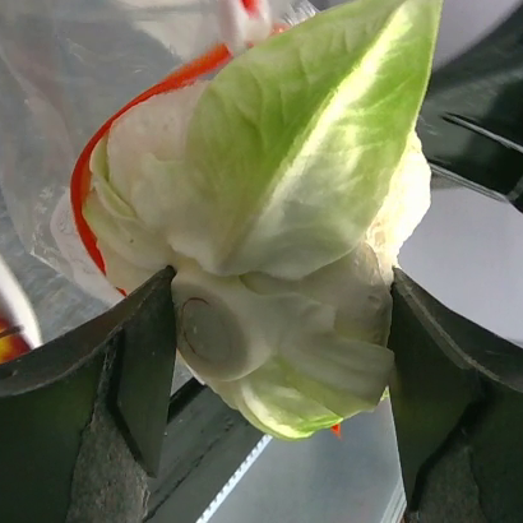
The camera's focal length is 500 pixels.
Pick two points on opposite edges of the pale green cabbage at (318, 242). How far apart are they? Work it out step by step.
Actual span ≈ 9.1 cm
Opposite edges: (236, 56), (387, 395)
Span in pixels = √((387 - 236)² + (395 - 56)²) = 371 px
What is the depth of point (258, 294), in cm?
12.0
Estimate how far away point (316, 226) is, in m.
0.115
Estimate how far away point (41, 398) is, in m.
0.065
